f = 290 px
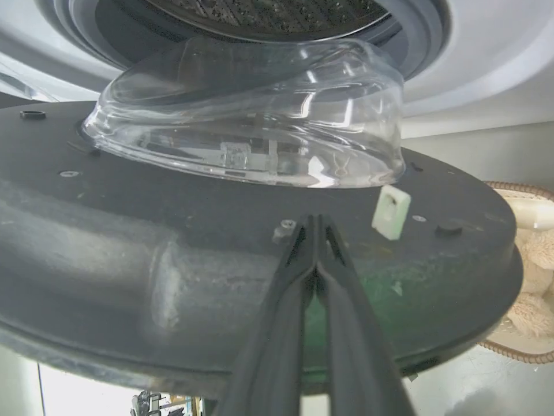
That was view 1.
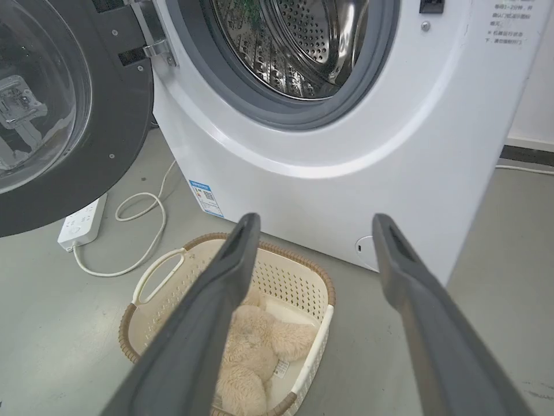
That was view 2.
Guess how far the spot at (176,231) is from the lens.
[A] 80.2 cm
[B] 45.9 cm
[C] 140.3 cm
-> [A] 80.2 cm
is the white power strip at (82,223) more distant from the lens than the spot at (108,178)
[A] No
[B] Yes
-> [B] Yes
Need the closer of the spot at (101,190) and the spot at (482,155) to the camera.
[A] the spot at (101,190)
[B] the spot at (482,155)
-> [B] the spot at (482,155)
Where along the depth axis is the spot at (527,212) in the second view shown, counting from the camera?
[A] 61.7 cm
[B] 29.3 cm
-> [A] 61.7 cm
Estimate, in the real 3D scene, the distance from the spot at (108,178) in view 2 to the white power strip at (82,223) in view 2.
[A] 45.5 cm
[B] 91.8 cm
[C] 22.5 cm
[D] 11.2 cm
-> [A] 45.5 cm
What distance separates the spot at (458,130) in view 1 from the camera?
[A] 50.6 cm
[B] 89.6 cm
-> [A] 50.6 cm
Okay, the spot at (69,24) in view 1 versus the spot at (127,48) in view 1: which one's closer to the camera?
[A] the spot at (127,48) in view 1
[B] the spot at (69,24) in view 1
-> [B] the spot at (69,24) in view 1
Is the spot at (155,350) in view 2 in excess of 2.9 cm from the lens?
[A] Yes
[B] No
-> [A] Yes
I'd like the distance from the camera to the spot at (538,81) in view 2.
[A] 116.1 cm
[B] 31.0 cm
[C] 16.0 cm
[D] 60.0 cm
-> [D] 60.0 cm
